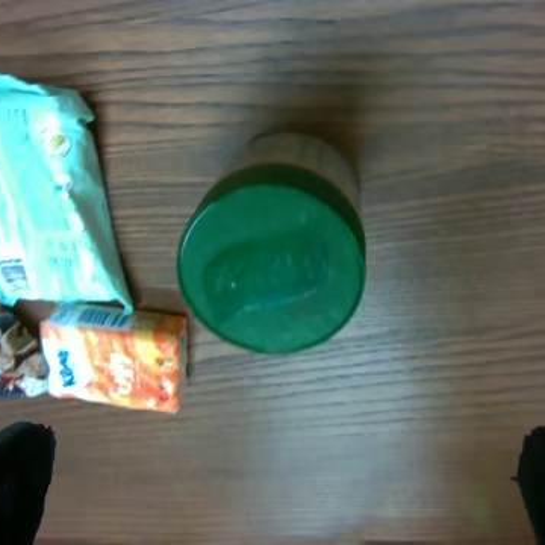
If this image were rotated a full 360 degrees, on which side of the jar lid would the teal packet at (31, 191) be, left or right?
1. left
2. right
1.

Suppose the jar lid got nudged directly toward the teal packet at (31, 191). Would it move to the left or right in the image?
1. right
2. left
2.

